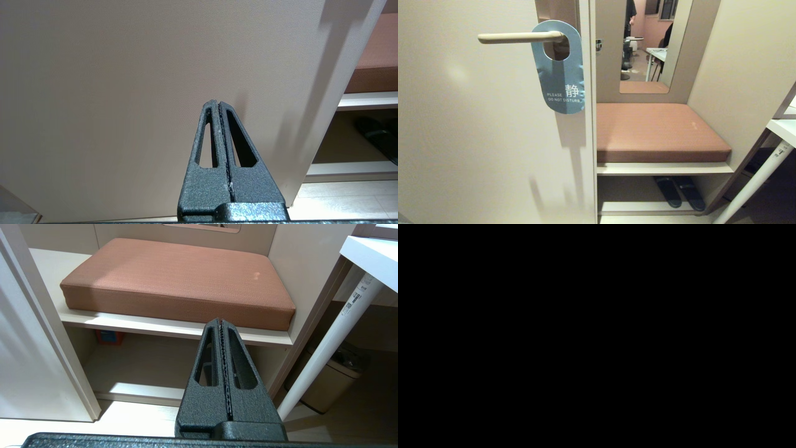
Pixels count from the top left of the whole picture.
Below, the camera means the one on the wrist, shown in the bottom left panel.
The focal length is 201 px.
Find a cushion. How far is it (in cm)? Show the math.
Position in the image: (177, 280)
Edges: (72, 270), (288, 293)
Span in pixels = √((288 - 72)² + (293 - 270)²) = 217 px
Physical span ≈ 66.3 cm
Distance from the camera = focal length × physical span / span in pixels = 201 × 66.3 / 217 = 61.4 cm
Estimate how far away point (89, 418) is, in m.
0.743
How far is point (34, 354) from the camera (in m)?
0.527
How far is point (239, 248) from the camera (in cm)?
88.0
